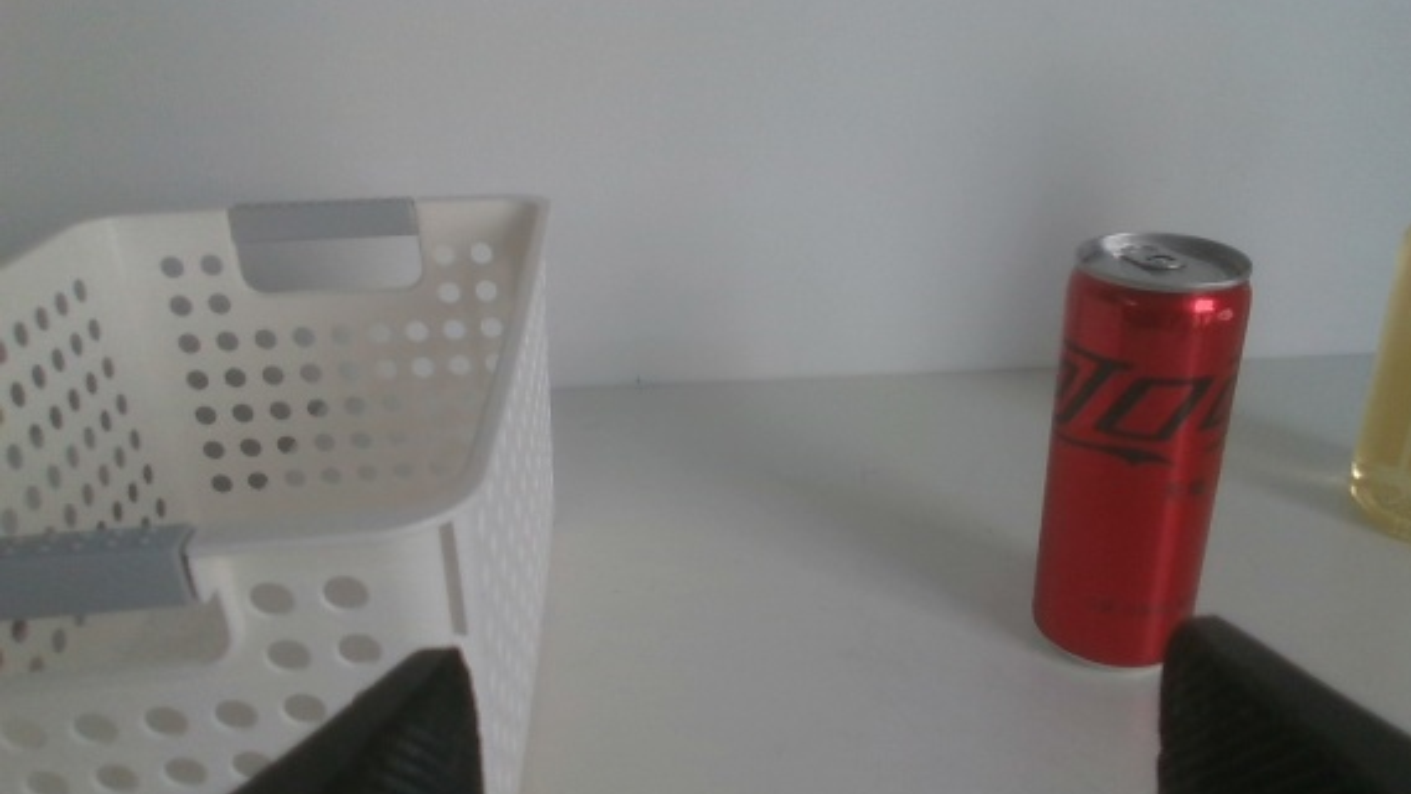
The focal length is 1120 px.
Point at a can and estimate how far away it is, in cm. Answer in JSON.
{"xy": [1159, 286], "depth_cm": 33.0}
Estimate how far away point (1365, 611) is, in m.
0.44
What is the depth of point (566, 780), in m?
0.37
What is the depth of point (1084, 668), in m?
0.41
